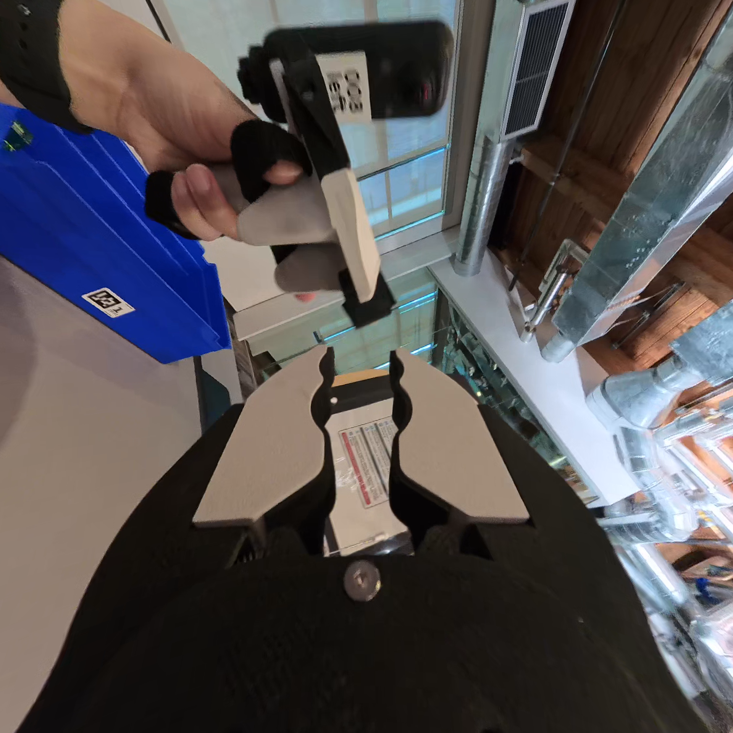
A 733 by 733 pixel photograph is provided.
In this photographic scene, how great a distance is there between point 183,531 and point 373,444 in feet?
1.50

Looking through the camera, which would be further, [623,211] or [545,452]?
[545,452]

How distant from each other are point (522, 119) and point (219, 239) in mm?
2632

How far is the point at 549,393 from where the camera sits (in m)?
2.80

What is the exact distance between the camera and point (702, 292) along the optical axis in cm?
186.4

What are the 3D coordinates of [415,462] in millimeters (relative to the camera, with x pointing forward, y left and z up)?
(75, -12, -24)

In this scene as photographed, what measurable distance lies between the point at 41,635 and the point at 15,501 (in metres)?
0.09

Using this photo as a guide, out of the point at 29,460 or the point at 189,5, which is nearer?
the point at 29,460

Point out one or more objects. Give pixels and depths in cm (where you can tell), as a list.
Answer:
- blue bin (99, 246): 29.8 cm
- black roll (373, 309)

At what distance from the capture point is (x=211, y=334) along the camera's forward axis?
44.0 cm

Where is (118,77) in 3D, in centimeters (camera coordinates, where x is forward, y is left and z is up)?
(14.9, 12.0, 14.0)

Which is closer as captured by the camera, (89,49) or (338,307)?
(89,49)

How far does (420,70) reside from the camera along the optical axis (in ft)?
0.58

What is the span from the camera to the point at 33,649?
0.655 feet

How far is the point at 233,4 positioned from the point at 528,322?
3.10 meters

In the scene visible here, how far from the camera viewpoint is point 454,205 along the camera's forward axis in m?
3.62

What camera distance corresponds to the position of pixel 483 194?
2761 millimetres

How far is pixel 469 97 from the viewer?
2716mm
